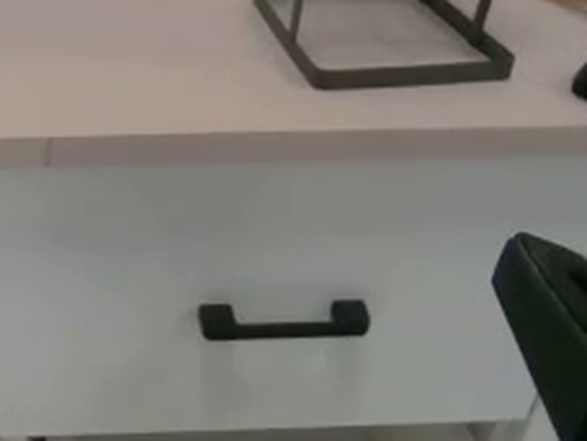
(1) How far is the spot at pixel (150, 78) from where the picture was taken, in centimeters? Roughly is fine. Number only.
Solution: 48
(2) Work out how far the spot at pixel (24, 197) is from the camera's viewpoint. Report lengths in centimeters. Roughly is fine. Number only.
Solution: 44
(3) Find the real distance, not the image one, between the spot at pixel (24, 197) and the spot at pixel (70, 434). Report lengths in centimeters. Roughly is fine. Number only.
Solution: 18
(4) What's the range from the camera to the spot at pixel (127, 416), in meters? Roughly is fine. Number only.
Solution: 0.54
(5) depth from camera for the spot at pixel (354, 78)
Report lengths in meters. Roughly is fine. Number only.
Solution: 0.49
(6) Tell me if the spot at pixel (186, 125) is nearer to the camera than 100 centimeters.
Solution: yep
